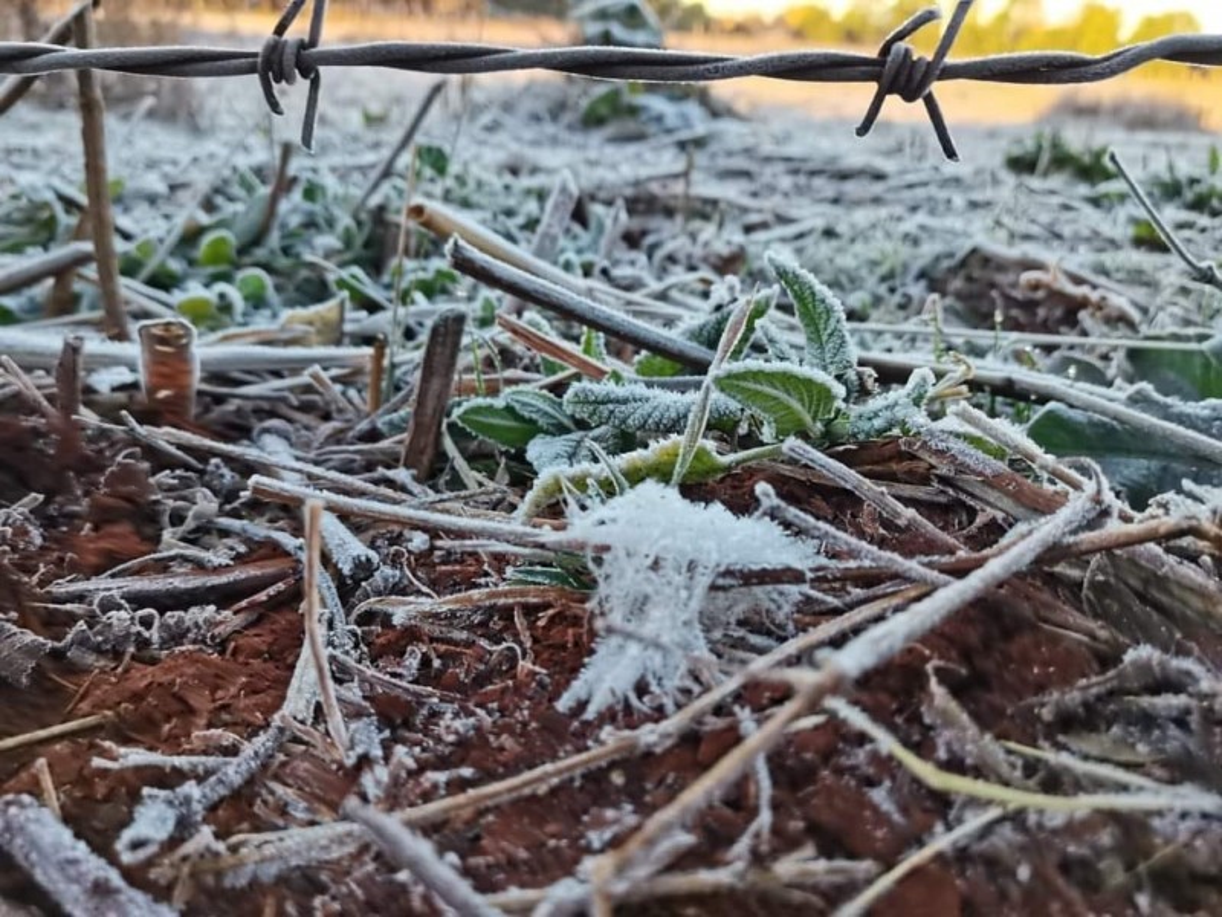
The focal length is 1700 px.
Operator: quick q: the wood stick at x=575, y=306 under 1000 mm from the cam? Format: JSON
Robot: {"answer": true}
Operator: the vertical stake at x=434, y=392 or the green leaf at x=623, y=469 nearer to camera
Format: JSON
Robot: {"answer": "green leaf"}
Operator: Which is at less depth: the frost crystal at x=672, y=592 or the leafy plant at x=732, y=404? Format: JSON
Robot: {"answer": "frost crystal"}
